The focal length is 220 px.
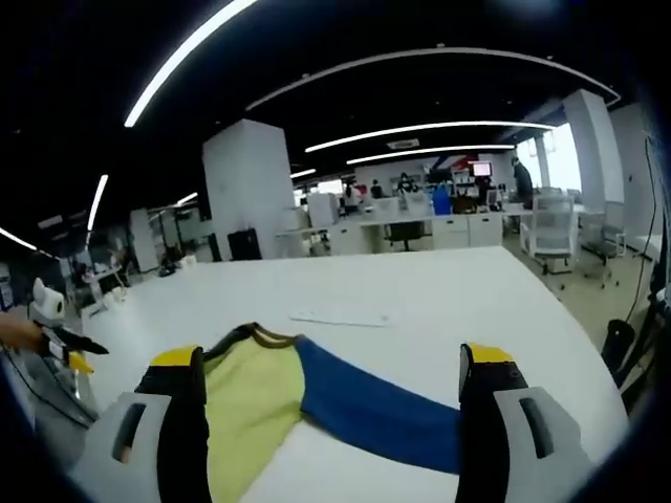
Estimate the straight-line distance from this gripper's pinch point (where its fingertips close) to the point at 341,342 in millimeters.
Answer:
352

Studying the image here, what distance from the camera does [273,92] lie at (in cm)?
235.9

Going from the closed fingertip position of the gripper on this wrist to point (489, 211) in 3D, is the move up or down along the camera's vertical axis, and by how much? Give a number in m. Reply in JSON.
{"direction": "up", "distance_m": 0.499}

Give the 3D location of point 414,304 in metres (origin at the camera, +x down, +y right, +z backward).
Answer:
(0.136, 0.217, -0.541)

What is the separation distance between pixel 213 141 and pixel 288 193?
5.279 ft

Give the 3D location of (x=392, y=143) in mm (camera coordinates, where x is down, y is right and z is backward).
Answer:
(-3136, 1755, -5671)

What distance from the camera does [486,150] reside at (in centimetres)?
553.5

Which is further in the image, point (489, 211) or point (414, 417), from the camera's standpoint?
point (489, 211)

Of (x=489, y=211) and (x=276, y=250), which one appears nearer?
(x=489, y=211)

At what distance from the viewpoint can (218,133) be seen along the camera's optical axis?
113.15 inches

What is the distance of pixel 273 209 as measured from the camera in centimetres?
325.6

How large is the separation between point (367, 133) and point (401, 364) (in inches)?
205.25

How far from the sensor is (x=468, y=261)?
2.422ft

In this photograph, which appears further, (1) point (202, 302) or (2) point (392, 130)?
(2) point (392, 130)

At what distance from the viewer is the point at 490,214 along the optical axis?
5.933 feet

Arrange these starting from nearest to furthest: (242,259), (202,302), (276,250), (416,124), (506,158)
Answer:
(202,302) → (242,259) → (276,250) → (416,124) → (506,158)

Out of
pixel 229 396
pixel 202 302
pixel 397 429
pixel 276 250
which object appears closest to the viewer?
pixel 397 429

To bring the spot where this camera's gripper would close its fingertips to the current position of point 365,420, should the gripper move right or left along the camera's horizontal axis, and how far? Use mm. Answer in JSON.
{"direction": "right", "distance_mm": 35}

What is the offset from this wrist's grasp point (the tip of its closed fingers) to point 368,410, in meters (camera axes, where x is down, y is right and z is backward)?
(0.172, 0.042, -0.130)

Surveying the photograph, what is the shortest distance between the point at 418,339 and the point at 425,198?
2.130 metres

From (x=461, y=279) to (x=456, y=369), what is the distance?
0.398 m

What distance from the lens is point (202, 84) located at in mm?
1755

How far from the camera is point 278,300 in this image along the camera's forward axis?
72.9 centimetres

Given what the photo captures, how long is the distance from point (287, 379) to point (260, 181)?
3.098 meters

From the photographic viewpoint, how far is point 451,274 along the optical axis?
0.672 meters

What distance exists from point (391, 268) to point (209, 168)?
3521 mm

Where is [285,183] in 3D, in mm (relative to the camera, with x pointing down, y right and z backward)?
(-1141, -763, -3540)
